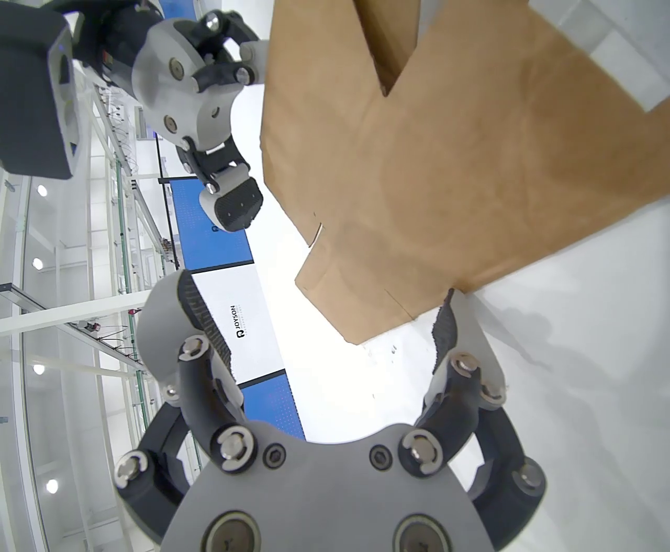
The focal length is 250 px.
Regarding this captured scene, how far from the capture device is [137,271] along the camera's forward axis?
570.7cm

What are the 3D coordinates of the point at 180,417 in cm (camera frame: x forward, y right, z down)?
(8.2, -4.9, 4.6)

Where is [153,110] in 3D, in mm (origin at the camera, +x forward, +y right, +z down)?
(172, -124, -125)

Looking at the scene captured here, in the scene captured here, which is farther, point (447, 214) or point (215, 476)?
point (447, 214)

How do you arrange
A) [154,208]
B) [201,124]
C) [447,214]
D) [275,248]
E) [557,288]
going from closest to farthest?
1. [557,288]
2. [447,214]
3. [201,124]
4. [275,248]
5. [154,208]

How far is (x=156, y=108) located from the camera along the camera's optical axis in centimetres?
16.9

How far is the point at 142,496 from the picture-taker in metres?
0.06

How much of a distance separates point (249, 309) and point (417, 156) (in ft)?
9.31

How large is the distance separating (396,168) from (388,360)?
0.14 metres

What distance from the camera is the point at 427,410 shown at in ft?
0.25

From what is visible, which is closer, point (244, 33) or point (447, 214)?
point (447, 214)

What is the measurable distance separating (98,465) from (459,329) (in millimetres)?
7337

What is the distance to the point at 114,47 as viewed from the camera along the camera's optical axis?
14.4cm

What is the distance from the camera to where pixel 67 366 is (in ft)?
13.14

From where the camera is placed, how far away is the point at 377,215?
0.15m

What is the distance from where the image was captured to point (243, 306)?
9.134 ft

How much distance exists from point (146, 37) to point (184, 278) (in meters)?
0.16

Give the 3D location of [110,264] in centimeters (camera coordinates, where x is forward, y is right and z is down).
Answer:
(529.8, -472.8, -39.2)

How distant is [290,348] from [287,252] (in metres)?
0.19

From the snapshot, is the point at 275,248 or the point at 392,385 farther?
the point at 275,248

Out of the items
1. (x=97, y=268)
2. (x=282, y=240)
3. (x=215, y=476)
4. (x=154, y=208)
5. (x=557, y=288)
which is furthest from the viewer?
(x=154, y=208)

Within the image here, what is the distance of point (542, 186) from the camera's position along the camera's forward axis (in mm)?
80

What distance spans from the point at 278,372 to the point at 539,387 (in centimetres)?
271.4
